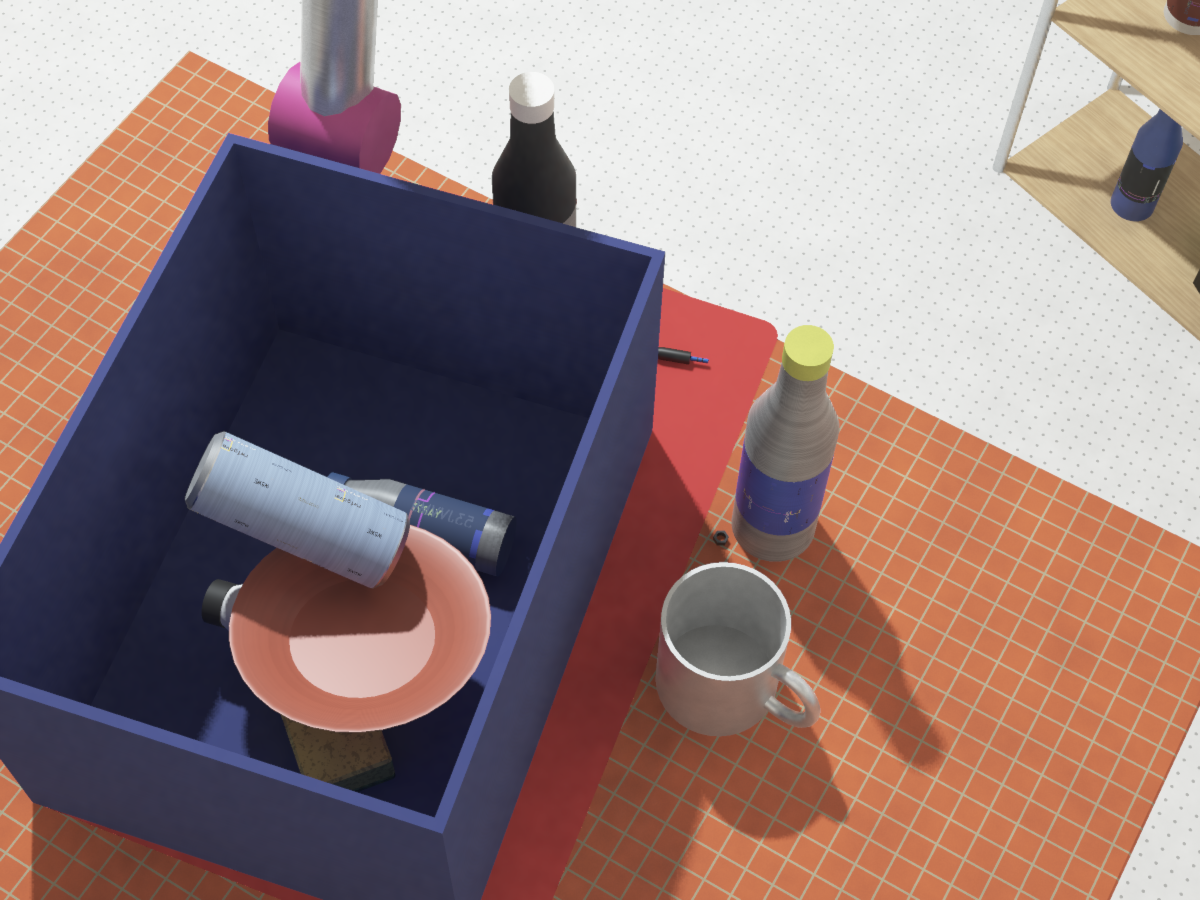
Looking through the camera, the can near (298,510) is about 1.14 m away.
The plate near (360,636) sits 1.17 m from the camera.
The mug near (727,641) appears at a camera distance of 1.27 m.
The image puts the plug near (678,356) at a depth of 1.38 m.
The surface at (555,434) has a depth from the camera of 1.35 m.
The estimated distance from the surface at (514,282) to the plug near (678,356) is 0.19 m.
